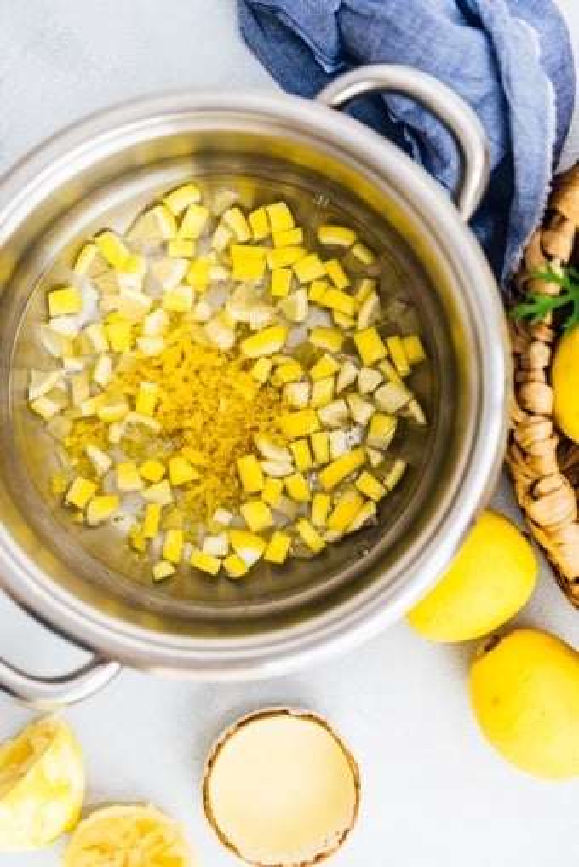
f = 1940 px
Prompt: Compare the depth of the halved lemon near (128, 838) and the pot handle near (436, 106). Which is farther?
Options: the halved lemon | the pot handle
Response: the halved lemon

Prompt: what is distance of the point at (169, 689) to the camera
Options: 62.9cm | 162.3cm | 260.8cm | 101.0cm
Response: 101.0cm

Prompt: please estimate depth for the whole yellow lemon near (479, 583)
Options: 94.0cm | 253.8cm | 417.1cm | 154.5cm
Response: 94.0cm

